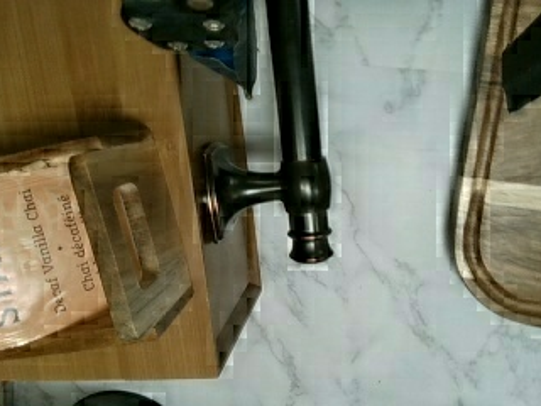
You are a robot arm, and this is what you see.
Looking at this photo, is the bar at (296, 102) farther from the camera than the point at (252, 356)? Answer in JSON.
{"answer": false}
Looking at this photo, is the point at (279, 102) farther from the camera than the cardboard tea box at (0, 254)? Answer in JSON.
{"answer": true}
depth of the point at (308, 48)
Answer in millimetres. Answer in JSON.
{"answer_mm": 261}
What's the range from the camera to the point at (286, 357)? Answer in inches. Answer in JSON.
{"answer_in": 15.2}
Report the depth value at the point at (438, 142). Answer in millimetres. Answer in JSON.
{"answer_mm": 335}
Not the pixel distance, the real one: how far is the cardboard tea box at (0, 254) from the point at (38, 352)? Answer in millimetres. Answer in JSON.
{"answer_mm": 41}
